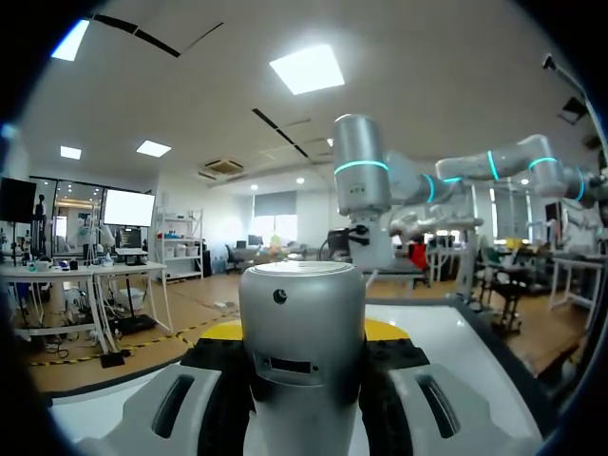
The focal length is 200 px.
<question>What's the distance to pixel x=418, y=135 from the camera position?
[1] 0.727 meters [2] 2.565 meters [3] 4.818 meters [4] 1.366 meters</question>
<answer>[2]</answer>
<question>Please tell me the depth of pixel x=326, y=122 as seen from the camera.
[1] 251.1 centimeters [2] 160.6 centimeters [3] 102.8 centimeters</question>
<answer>[1]</answer>
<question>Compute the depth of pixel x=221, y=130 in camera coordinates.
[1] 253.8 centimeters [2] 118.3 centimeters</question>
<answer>[1]</answer>
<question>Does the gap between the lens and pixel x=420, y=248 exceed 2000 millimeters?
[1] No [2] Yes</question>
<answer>[2]</answer>
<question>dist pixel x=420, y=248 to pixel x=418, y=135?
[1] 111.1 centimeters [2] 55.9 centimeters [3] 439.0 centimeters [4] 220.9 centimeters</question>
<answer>[4]</answer>
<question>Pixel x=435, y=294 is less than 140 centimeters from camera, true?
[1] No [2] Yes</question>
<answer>[1]</answer>
